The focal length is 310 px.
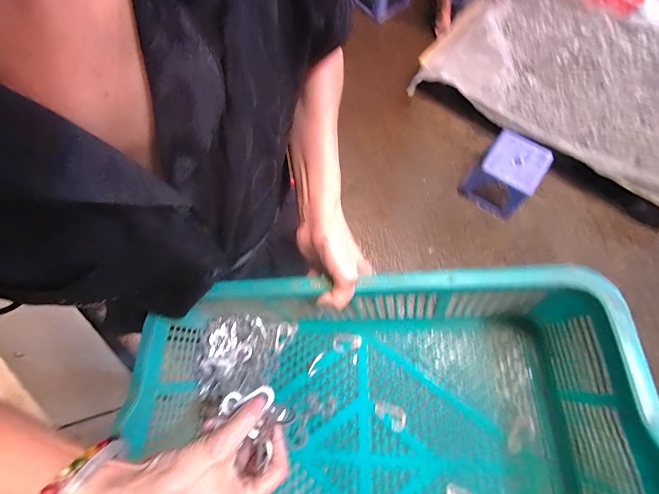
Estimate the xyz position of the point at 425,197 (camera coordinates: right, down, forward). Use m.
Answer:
(0.457, -0.237, 1.473)

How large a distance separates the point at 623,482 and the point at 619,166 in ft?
5.048

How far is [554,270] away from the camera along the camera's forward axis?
286 mm

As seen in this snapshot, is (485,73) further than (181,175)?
Yes

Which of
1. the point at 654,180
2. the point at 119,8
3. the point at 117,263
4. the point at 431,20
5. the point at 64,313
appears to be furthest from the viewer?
the point at 431,20

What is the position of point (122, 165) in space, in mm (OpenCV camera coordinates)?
(-119, -47, 179)

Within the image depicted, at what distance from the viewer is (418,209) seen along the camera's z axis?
57.45 inches

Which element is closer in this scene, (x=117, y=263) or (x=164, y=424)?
(x=117, y=263)

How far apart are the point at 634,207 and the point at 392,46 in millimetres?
1328

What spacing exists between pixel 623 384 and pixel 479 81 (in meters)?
1.483

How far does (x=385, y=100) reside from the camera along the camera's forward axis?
5.153 feet

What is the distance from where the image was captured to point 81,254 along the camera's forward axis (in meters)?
0.215

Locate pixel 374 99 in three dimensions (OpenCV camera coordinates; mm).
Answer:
(230, -753, 1582)

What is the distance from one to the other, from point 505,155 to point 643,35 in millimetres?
991

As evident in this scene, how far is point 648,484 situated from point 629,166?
1619mm

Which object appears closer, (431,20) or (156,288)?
(156,288)

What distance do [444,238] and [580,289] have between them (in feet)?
3.806

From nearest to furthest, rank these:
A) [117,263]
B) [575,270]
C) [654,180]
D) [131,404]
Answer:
1. [117,263]
2. [575,270]
3. [131,404]
4. [654,180]

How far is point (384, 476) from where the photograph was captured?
35.2 cm

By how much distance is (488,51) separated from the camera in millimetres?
1416

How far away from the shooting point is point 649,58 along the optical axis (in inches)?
57.66

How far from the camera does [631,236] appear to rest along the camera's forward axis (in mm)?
1341

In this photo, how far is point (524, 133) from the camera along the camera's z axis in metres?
1.318
